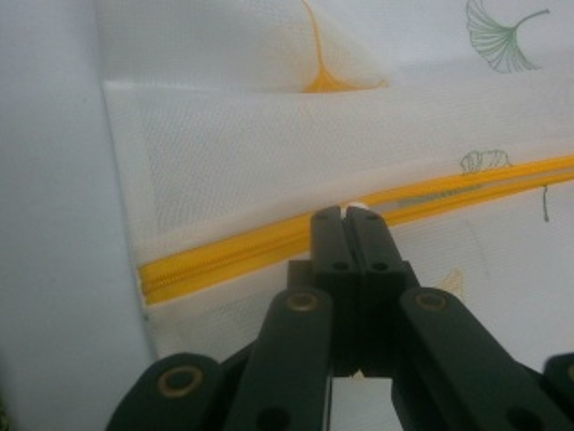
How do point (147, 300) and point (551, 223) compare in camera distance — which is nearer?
point (147, 300)

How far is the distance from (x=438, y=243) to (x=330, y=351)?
12.8 centimetres

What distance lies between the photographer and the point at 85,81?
5.78 inches

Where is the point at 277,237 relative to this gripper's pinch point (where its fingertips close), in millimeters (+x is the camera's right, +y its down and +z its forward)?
(-19, 1, 30)

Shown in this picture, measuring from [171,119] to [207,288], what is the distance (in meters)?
0.060

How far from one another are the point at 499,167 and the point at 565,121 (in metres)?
0.058

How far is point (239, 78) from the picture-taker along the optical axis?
0.160 metres

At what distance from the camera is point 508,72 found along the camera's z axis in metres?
0.202

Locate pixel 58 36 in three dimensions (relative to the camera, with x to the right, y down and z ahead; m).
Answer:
(-0.084, -0.066, 0.147)

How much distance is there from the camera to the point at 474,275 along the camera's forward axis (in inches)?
6.97

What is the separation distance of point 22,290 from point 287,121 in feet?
0.365

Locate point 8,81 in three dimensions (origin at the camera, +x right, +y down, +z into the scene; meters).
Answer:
(-0.098, -0.047, 0.141)

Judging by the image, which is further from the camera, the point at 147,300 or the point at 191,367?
the point at 147,300

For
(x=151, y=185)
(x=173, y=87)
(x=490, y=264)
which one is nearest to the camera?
(x=151, y=185)

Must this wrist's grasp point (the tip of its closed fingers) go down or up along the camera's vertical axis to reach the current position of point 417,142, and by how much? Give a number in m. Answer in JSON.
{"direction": "up", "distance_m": 0.041}

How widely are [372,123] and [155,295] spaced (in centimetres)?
11.2

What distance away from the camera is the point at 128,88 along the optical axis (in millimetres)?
146

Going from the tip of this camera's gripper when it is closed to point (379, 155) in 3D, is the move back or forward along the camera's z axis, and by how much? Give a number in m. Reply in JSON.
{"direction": "forward", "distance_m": 0.056}

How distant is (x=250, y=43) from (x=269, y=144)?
4.5 centimetres

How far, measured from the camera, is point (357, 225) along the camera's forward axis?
0.330 ft

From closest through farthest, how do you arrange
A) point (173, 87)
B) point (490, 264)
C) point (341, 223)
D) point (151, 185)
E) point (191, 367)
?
point (191, 367) → point (341, 223) → point (151, 185) → point (173, 87) → point (490, 264)

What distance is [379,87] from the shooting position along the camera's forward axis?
176 millimetres

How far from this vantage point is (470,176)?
0.592ft

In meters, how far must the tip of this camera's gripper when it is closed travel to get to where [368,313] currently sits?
0.036

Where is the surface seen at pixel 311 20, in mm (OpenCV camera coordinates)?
(11, -87, 174)

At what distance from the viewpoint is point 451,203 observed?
0.176 m

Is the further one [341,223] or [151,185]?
[151,185]
